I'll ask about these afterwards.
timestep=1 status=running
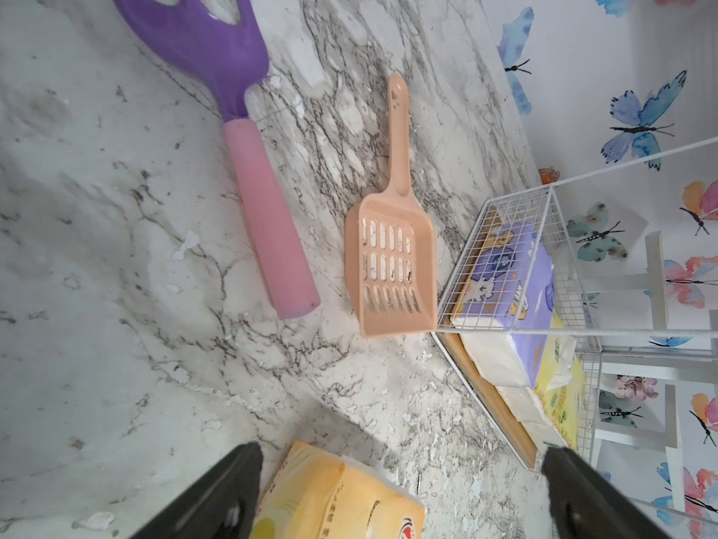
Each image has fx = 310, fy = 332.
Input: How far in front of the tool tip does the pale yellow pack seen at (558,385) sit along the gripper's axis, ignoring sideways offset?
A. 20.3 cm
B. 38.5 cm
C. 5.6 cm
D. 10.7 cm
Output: A
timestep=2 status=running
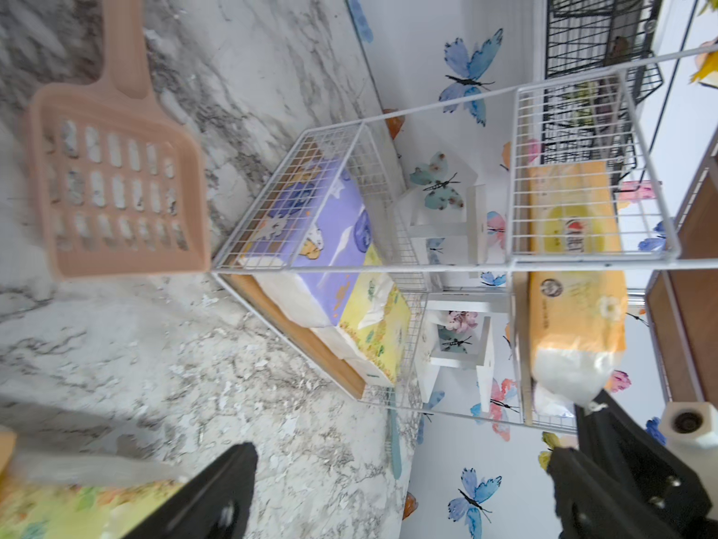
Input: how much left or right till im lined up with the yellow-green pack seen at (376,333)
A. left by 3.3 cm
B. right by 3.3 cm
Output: A
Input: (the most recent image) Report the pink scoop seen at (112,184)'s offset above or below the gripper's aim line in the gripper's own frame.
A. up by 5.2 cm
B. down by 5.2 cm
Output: A
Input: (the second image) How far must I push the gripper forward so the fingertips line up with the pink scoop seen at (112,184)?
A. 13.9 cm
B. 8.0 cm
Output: A
